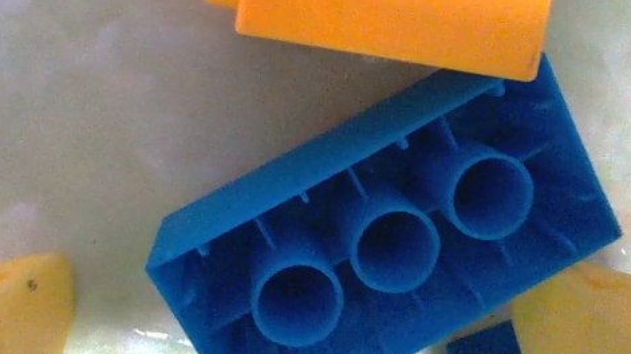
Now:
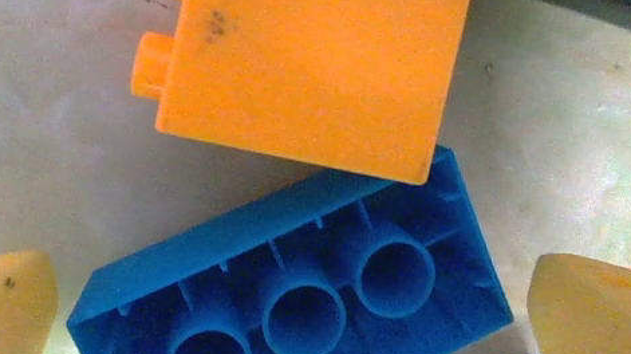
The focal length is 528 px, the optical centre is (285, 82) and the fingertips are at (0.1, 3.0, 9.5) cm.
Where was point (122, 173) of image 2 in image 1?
[178, 104]
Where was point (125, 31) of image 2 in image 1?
out of view
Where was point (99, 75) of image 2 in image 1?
out of view
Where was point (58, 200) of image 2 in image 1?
[114, 137]
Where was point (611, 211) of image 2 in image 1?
out of view
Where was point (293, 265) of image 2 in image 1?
[375, 193]
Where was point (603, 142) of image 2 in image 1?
out of view
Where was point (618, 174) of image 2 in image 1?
out of view
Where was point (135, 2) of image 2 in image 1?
out of view
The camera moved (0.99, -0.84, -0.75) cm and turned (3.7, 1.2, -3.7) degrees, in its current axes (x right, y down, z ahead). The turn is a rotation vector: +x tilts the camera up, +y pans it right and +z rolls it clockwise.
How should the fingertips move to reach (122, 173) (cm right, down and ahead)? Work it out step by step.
Same point in image 1: (178, 104)
Lens distortion: small
Corrected for the turn = (178, 104) rotated by (-3.7, -1.2, 3.7) degrees = (164, 131)
Shift in x = 164 - 122 = 42 px
Pixels from centre = 164 - 285 = -121 px
Depth = (focal length · move right - pixels from centre · move ahead) / shift = (528 · 0.99 - (-121) · (-0.75)) / 42 = (522.72 - 90.75) / 42 = 431.97 / 42 = 10.3 cm
Right of the camera = (x - centre x) · depth / focal length = (122 - 285) · 10.3 / 528 = -3.2 cm
Down from the camera = (y - centre y) · depth / focal length = (173 - 82) · 10.3 / 528 = 1.8 cm
From the fingertips = (right, down, depth) - fingertips = (-3.2, 1.8, 10.3) - (0.1, 3.0, 9.5) = (-3.3, -1.2, 0.8) cm
Between the fingers? maybe
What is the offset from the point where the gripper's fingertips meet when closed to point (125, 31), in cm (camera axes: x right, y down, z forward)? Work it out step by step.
Same point in image 1: out of view, so can't triangulate
Depth by eye ≈ 9.7 cm
Right of the camera = (x - centre x) · depth / focal length = (125 - 285) · 9.7 / 528 = -2.9 cm
Down from the camera = (y - centre y) · depth / focal length = (31 - 82) · 9.7 / 528 = -0.9 cm
From the fingertips = (right, down, depth) - fingertips = (-2.9, -0.9, 9.7) - (0.1, 3.0, 9.5) = (-3.0, -3.9, 0.2) cm
Between the fingers? no
